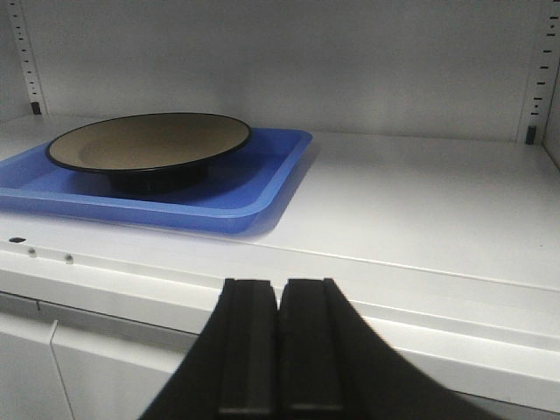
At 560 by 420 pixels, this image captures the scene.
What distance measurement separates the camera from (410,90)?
0.627 meters

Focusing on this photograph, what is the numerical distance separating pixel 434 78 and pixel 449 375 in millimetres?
459

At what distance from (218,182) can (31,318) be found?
0.740 feet

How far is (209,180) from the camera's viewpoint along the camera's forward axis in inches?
20.00

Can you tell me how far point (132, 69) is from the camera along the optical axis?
2.494 ft

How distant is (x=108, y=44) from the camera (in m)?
0.755

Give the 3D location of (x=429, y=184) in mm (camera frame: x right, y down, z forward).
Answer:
(167, -13, 484)

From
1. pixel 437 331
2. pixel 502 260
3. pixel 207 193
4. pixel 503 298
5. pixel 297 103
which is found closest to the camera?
pixel 437 331

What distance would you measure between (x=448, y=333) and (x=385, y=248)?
99mm

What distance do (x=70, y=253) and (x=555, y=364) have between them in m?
0.355

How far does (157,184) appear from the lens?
0.465 meters

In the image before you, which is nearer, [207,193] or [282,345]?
[282,345]

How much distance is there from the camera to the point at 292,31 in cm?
64.9

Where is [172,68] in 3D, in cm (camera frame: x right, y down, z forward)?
(-18.0, -21.5, 73.5)

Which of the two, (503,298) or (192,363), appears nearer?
(192,363)

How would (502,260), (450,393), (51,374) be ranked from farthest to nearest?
(51,374) → (502,260) → (450,393)

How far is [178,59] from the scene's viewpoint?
724 mm

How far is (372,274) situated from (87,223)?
27.1 cm

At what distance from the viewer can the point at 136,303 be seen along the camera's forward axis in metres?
0.323

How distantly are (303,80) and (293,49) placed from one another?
0.159 ft

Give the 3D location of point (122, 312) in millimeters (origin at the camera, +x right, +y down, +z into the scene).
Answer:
(-119, 89, 332)

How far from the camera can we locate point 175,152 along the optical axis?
1.711ft
